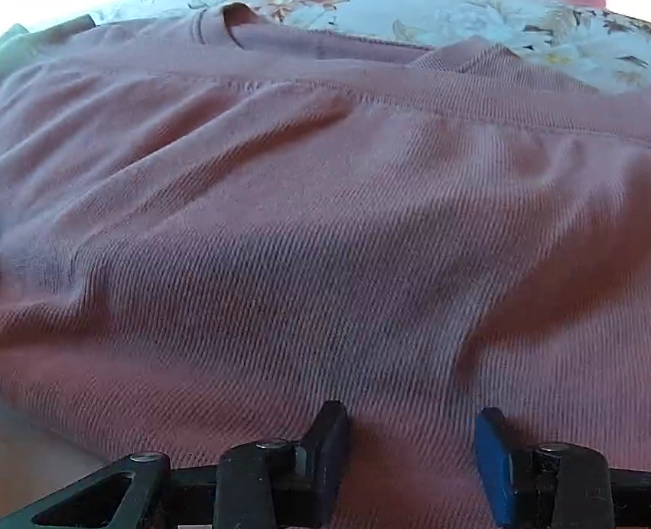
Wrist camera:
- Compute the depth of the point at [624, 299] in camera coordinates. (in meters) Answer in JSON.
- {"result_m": 0.177}
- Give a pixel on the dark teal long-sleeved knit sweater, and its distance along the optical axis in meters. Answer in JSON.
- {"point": null, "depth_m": null}
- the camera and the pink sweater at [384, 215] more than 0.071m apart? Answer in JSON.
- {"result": true}
